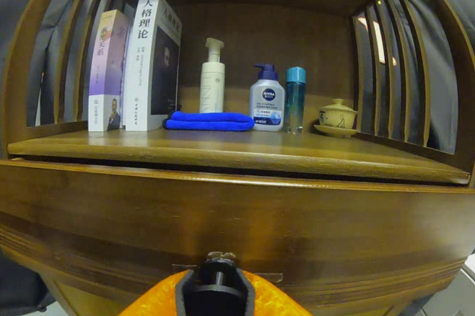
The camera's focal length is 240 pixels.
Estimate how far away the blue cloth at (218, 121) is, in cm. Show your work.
Physical size ≈ 13.5 cm
Edges: (166, 120), (253, 122)
Size in pixels = √((253 - 166)² + (122 - 120)²) = 87 px
Depth = focal length × physical size / size in pixels = 240 × 13.5 / 87 = 37.2 cm
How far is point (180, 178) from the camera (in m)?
0.14
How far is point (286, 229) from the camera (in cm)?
14.0
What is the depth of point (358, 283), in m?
0.15
